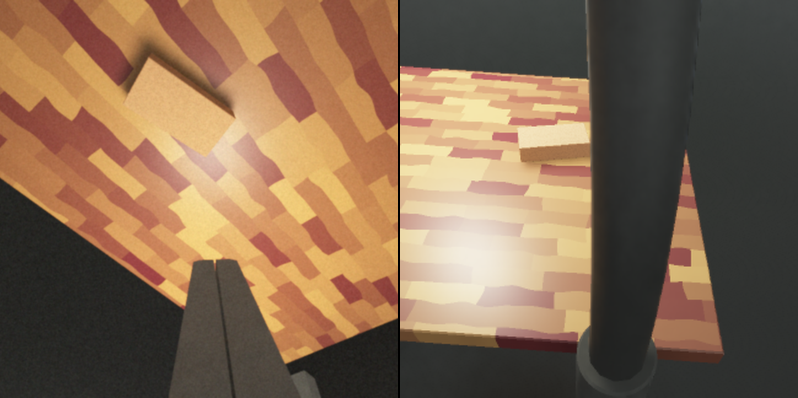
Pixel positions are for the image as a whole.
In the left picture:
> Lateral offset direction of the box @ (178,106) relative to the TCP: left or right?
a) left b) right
a) left
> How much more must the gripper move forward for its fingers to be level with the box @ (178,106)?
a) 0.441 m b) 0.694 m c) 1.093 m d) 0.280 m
d) 0.280 m
